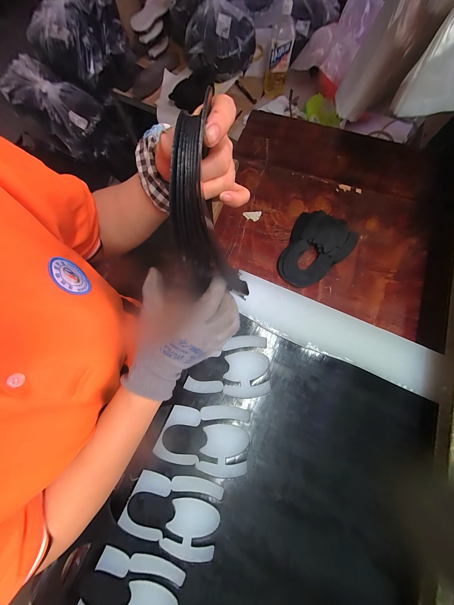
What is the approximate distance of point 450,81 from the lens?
0.960 feet

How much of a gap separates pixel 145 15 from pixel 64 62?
0.41 m

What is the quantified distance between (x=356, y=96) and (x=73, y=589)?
3.782ft

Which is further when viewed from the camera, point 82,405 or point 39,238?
point 82,405

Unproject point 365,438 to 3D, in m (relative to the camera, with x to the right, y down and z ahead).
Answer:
(0.240, 0.236, 0.339)

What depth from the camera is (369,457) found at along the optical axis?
0.33 metres

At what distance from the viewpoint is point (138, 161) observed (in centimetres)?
21.8

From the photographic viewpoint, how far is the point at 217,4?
30.00 inches

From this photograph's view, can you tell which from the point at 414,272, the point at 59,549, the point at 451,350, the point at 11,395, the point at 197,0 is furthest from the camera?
the point at 197,0

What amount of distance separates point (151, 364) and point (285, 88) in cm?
120.4

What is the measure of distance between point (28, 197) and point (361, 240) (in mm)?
583

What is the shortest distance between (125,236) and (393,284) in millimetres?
553

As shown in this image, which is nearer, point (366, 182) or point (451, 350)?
point (451, 350)

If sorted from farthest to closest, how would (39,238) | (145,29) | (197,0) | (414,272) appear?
(145,29) > (197,0) > (414,272) > (39,238)

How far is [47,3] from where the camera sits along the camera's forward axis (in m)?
0.81

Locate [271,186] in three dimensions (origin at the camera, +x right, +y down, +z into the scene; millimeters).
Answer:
(117, -303, 513)

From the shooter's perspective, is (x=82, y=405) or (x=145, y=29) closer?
(x=82, y=405)

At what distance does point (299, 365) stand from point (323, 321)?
0.10 meters

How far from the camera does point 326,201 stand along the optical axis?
499mm

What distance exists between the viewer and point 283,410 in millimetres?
356

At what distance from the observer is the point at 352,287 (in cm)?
44.2

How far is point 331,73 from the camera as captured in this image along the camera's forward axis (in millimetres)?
671

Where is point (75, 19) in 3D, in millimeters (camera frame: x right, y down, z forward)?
(-642, -1200, 830)
